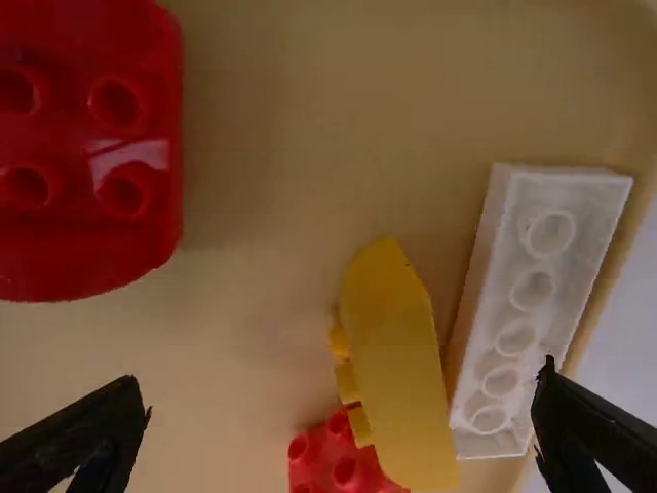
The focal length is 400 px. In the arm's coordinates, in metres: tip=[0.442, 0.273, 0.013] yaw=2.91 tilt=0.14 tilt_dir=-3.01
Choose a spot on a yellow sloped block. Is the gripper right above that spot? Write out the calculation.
Yellow sloped block: pixel (396, 361)
Where the gripper would land: (329, 344)
Offset right in the picture ≈ 0.014 m
Offset up in the picture ≈ 0.010 m (as if seen from straight overhead; perspective puts the point's pixel below the landing spot)
Picture right, in the arm's axes = (cos(yaw), sin(yaw)) = (cos(2.91), sin(2.91)) = (-0.973, 0.230)
Picture up, in the arm's axes = (-sin(yaw), cos(yaw)) = (-0.230, -0.973)
Move = offset right * picture right + offset up * picture up = 0.014 * (-0.973, 0.230) + 0.010 * (-0.230, -0.973) = (-0.016, -0.007) m
Goal = tip + move = (0.442, 0.273) + (-0.016, -0.007) = (0.426, 0.266) m
Length of the move = sqrt((-0.016)^2 + (-0.007)^2) = 0.017 m
Lined up (within 0.02 m)? 0.017 < 0.02, so yes
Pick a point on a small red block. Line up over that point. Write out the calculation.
Small red block: pixel (340, 467)
Where the gripper would land: (329, 344)
Offset right in the picture ≈ 0.001 m
Offset up in the picture ≈ -0.036 m
Picture right, in the arm's axes = (cos(yaw), sin(yaw)) = (cos(2.91), sin(2.91)) = (-0.973, 0.230)
Picture up, in the arm's axes = (-sin(yaw), cos(yaw)) = (-0.230, -0.973)
Move = offset right * picture right + offset up * picture up = 0.001 * (-0.973, 0.230) + (-0.036) * (-0.230, -0.973) = (0.007, 0.035) m
Goal = tip + move = (0.442, 0.273) + (0.007, 0.035) = (0.449, 0.308) m
Length of the move = sqrt(0.007^2 + 0.035^2) = 0.036 m
Lined up before moving (within 0.02 m)? 0.036 >= 0.02, so no
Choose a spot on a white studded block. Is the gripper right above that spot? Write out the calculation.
White studded block: pixel (534, 308)
Where the gripper would land: (329, 344)
Offset right in the picture ≈ 0.057 m
Offset up in the picture ≈ 0.009 m
Picture right, in the arm's axes = (cos(yaw), sin(yaw)) = (cos(2.91), sin(2.91)) = (-0.973, 0.230)
Picture up, in the arm's axes = (-sin(yaw), cos(yaw)) = (-0.230, -0.973)
Move = offset right * picture right + offset up * picture up = 0.057 * (-0.973, 0.230) + 0.009 * (-0.230, -0.973) = (-0.058, 0.004) m
Goal = tip + move = (0.442, 0.273) + (-0.058, 0.004) = (0.384, 0.277) m
Length of the move = sqrt((-0.058)^2 + 0.004^2) = 0.058 m
Lined up (within 0.02 m)? 0.058 >= 0.02, so no
